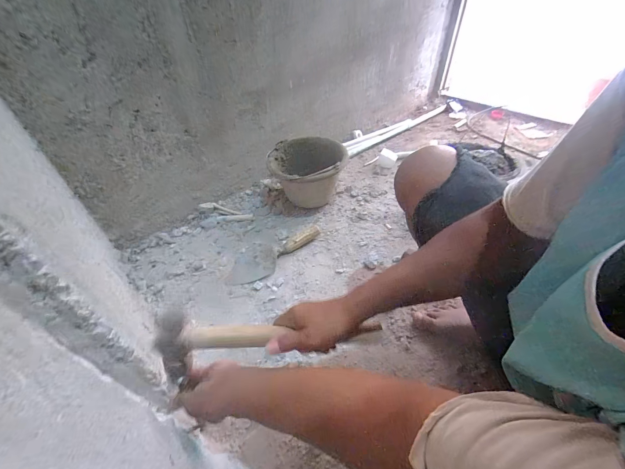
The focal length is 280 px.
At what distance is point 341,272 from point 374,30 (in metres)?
0.951

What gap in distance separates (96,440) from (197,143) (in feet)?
2.607

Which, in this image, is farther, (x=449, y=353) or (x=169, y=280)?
(x=169, y=280)

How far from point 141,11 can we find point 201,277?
61.4 centimetres

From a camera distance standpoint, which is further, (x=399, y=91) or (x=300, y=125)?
(x=399, y=91)

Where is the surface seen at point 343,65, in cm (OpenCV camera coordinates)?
(11.7, -63.0, 103.5)

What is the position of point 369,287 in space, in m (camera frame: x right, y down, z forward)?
(0.077, 0.072, 0.373)

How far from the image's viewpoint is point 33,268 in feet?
0.841

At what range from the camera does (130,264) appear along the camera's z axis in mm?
795

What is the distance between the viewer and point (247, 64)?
830mm

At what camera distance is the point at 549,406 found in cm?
18.3

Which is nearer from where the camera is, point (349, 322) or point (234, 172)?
point (349, 322)

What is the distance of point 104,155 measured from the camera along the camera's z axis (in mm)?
689

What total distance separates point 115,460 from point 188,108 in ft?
2.615

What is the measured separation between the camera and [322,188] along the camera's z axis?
0.983 m

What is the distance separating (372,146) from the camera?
122.2cm

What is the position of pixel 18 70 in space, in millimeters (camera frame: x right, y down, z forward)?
(-565, -315, 533)

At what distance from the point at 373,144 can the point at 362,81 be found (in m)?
0.256

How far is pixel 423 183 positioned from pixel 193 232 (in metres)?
0.709

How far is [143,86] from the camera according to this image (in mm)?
680

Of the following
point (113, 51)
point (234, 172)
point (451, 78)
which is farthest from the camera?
point (451, 78)

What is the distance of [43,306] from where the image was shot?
0.274m

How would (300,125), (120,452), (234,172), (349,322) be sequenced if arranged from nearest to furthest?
(120,452), (349,322), (234,172), (300,125)
